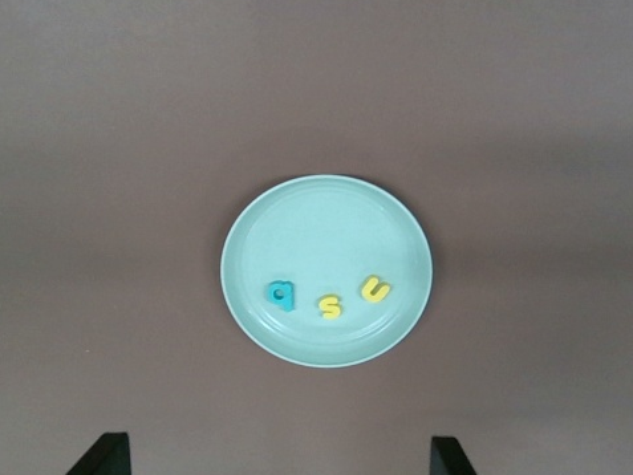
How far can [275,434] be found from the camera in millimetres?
582

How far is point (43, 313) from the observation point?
537mm

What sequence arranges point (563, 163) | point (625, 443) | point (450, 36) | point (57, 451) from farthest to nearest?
point (57, 451)
point (625, 443)
point (563, 163)
point (450, 36)

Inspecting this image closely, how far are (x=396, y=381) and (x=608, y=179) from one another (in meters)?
0.287

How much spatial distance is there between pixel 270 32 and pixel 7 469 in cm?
59.6

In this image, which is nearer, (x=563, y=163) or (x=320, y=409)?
(x=563, y=163)

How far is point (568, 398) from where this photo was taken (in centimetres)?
54.5

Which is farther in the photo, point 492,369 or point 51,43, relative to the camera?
point 492,369

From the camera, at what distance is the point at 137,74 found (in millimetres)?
453

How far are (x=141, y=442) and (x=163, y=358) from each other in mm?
125

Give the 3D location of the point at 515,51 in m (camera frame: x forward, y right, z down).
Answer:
(0.432, 0.166, -0.155)

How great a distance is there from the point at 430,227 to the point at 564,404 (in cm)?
25.8

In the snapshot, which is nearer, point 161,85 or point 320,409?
point 161,85

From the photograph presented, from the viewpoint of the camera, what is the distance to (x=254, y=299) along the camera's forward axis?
1.689 feet

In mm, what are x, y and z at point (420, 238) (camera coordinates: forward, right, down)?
(477, 96, 1)

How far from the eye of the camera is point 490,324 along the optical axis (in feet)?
1.702

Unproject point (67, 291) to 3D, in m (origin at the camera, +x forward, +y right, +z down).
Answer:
(0.527, -0.258, 0.056)

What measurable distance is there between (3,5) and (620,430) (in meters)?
0.739

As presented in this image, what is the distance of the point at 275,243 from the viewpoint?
497 millimetres

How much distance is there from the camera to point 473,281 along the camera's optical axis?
1.652 feet

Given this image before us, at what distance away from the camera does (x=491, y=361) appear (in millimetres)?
533

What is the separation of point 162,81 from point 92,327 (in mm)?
268

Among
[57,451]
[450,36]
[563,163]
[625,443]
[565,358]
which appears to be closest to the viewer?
[450,36]
